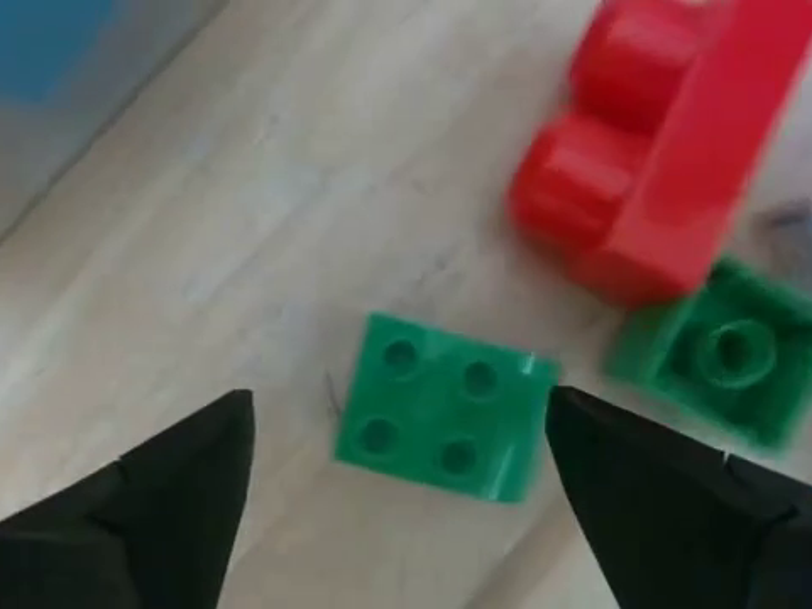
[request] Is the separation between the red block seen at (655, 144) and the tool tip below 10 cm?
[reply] yes
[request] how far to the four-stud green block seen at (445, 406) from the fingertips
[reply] The gap is 1.0 cm.
